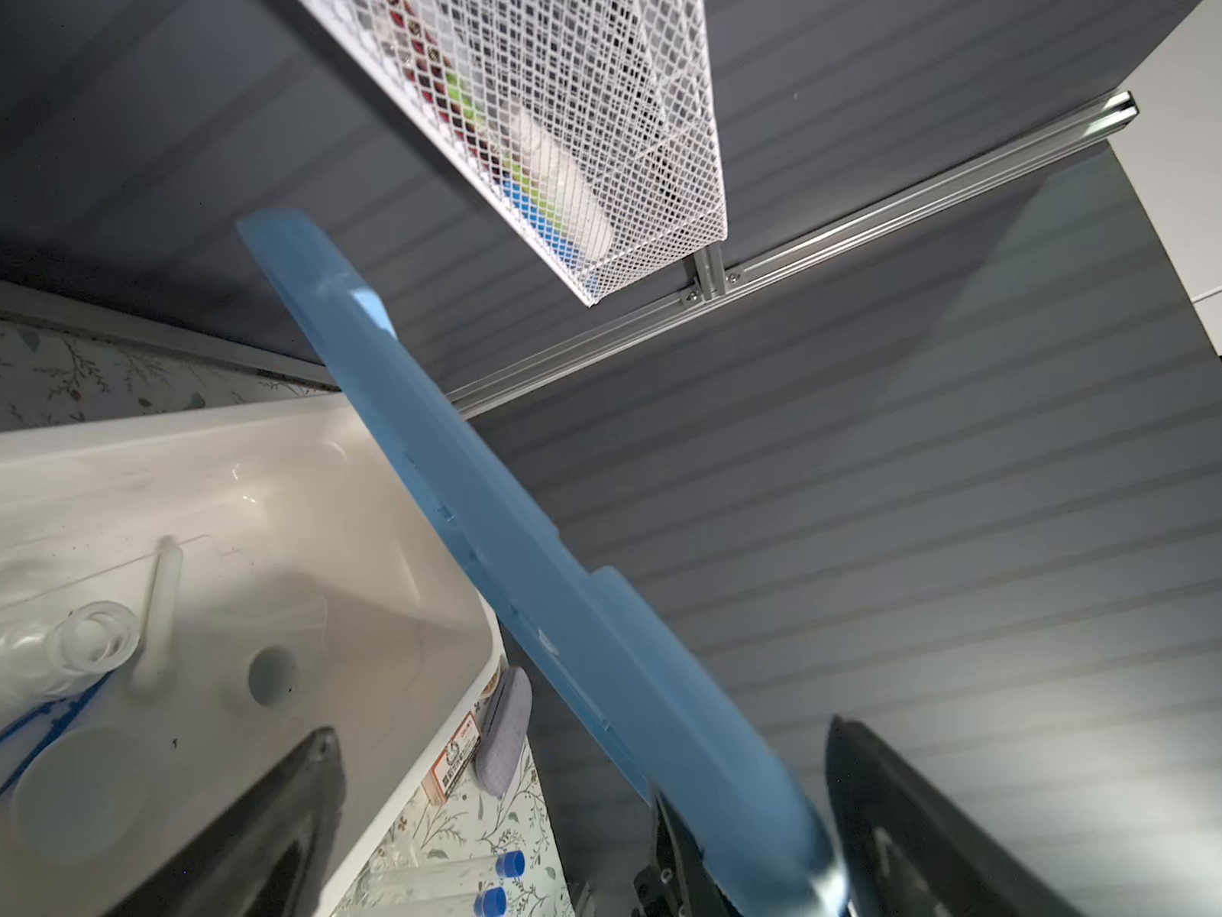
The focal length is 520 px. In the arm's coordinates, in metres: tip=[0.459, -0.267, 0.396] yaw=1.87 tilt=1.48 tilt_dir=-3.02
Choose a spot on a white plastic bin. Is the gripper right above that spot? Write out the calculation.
White plastic bin: at (89, 444)
Where the gripper would land: left of the picture
Offset right in the picture ~ -0.067 m (measured in the arm's xy plane; from this camera angle, the point appears right of the landing spot)
Offset up in the picture ~ 0.132 m
Picture right, in the arm's axes = (cos(yaw), sin(yaw)) = (cos(1.87), sin(1.87)) = (-0.295, 0.956)
Picture up, in the arm's axes = (-sin(yaw), cos(yaw)) = (-0.956, -0.295)
Move = offset right * picture right + offset up * picture up = -0.067 * (-0.295, 0.956) + 0.132 * (-0.956, -0.295) = (-0.106, -0.103) m
Goal = tip + move = (0.459, -0.267) + (-0.106, -0.103) = (0.353, -0.370) m
Length of the move = sqrt((-0.106)**2 + (-0.103)**2) = 0.148 m
Lined up (within 0.02 m)? 0.148 >= 0.02, so no
